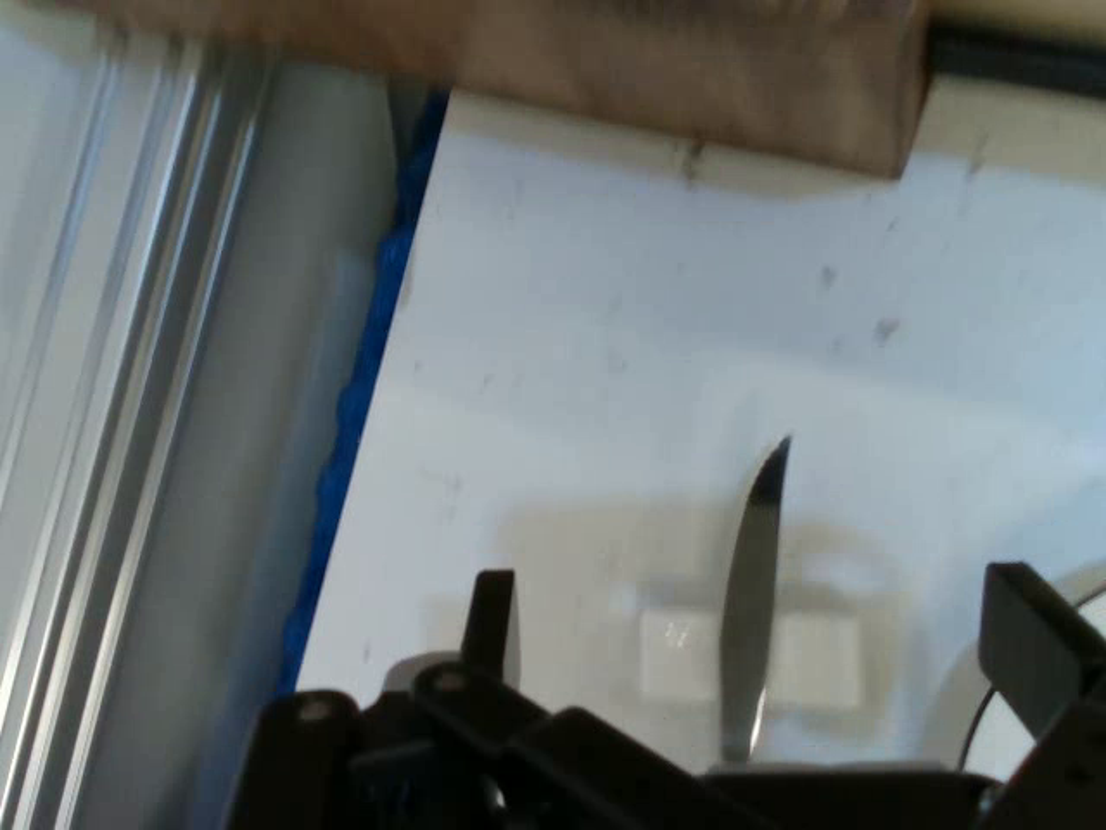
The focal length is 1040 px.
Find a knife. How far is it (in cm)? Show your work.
Position in the image: (750, 588)
Opposite edges: (727, 598), (773, 602)
Apparent span = sqrt((773 - 727)**2 + (602 - 598)**2) = 46 px
Actual span ~ 1.6 cm
Depth = focal length * actual span / apparent span = 1040 * 1.6 / 46 = 36.2 cm
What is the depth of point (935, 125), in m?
0.364
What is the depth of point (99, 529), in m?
0.461
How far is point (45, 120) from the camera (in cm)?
47.5
